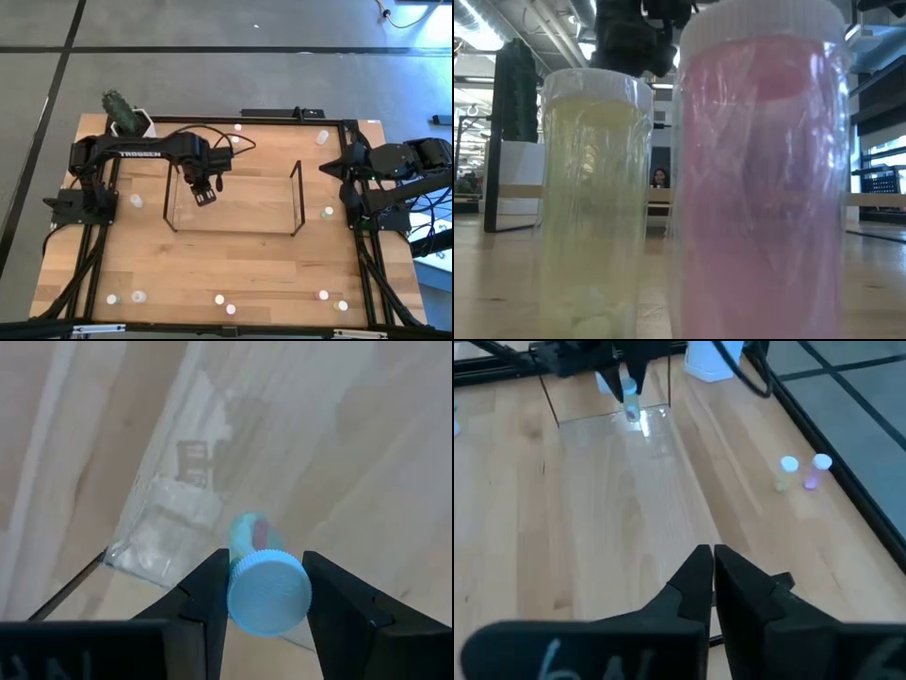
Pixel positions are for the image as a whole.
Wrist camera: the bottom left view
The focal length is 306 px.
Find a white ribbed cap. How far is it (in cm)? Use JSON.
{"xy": [265, 589], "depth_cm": 9.2}
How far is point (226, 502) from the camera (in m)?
0.199
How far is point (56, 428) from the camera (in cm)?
22.8
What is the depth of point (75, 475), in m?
0.239
